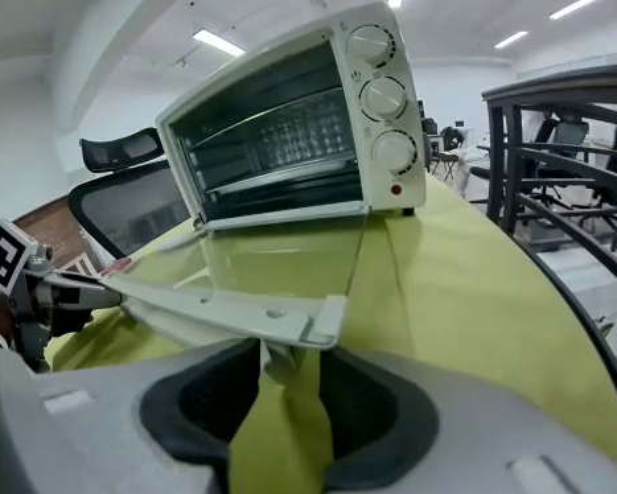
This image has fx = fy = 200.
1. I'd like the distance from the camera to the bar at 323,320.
10.0cm
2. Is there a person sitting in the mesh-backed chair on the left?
No, the chair is empty.
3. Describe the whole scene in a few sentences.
A white toaster oven with its glass door lowered sits on a yellow-green surface, with a gripper's dark jaws in the foreground at the door's edge. Another piece of robotic equipment with a black-and-white marker is at the left edge. Behind are a mesh office chair, a dark railed chair or rack, and a white room with ceiling lights.
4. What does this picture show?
It shows a gripper at the edge of the open door of a white toaster oven on a yellow-green tabletop in a bright room.
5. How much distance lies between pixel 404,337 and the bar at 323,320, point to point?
7.0cm
